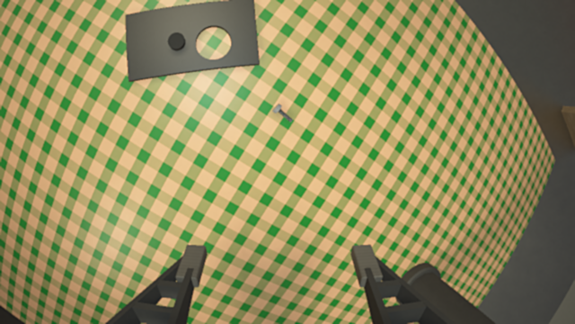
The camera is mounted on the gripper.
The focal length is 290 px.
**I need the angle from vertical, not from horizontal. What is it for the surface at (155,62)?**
90 deg

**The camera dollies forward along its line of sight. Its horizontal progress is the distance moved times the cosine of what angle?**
73 deg

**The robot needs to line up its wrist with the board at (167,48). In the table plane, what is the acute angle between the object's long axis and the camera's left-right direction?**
5 deg

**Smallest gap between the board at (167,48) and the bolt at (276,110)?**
2 inches

